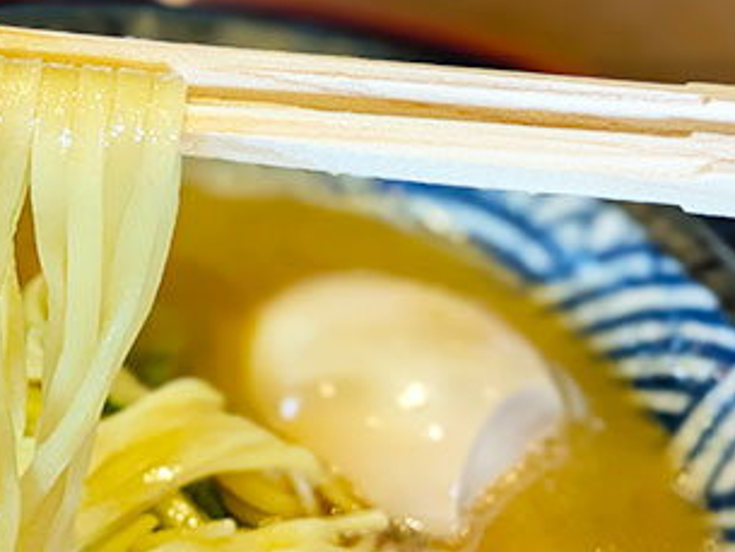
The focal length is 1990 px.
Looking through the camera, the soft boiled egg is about 292 mm away.
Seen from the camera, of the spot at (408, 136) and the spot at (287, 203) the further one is the spot at (287, 203).
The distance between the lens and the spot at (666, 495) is 290 mm.
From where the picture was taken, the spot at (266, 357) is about 307 mm away.
